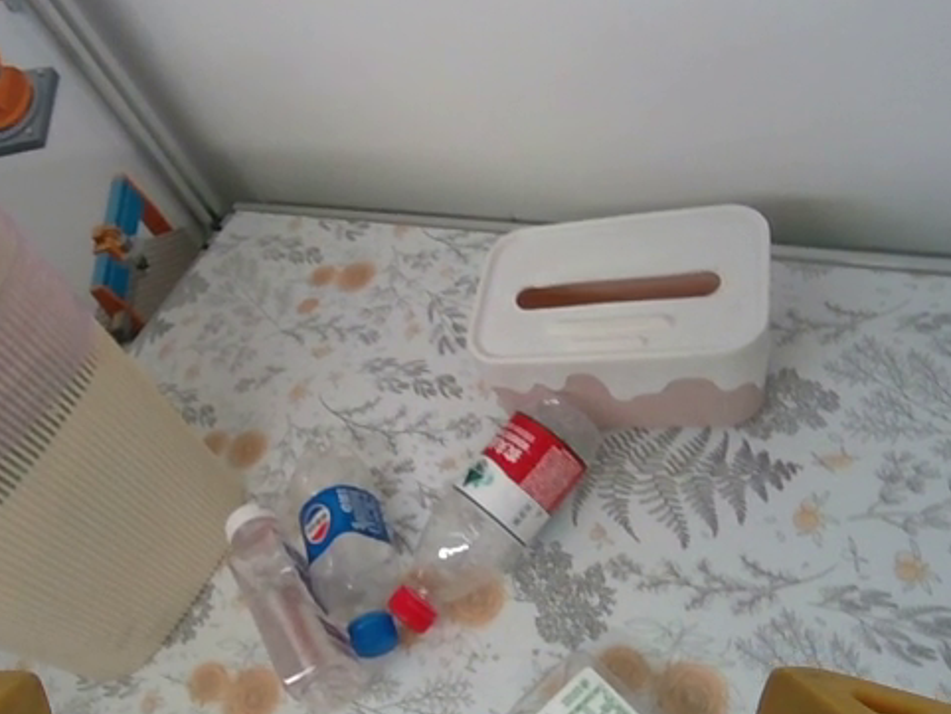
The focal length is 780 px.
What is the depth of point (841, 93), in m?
0.505
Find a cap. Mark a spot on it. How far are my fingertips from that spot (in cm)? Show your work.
Where the fingertips would meet: at (404, 709), depth ≈ 9.4 cm
Cap: at (412, 610), depth ≈ 49.6 cm
Forward = object depth − fingertip depth = 49.6 − 9.4 = 40.2 cm
Right of the fingertips ≈ 0.8 cm
Down from the fingertips ≈ 8.3 cm
Distance = √(forward² + right² + down²) = √(40.2² + 0.8² + 8.3²) = 41.1 cm
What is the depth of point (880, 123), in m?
0.509
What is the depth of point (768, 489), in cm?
48.7
